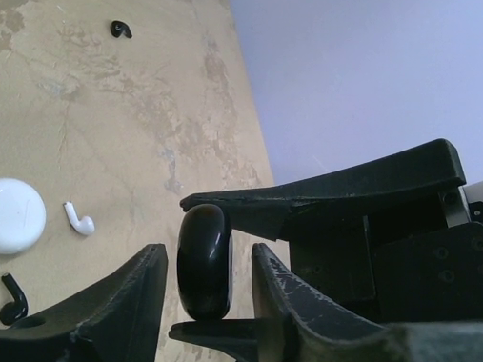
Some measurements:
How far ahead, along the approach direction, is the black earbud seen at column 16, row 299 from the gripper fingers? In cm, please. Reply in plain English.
Roughly 3 cm.
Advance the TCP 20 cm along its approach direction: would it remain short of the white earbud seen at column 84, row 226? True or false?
false
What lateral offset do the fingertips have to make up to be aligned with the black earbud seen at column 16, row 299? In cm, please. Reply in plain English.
Just about 13 cm to the left.
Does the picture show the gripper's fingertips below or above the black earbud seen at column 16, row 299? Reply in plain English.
The gripper's fingertips appear above the black earbud seen at column 16, row 299 in the picture.
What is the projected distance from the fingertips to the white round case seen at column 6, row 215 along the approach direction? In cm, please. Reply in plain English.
6 cm along the approach axis.
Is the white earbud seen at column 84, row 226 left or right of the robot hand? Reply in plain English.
I'm going with left.
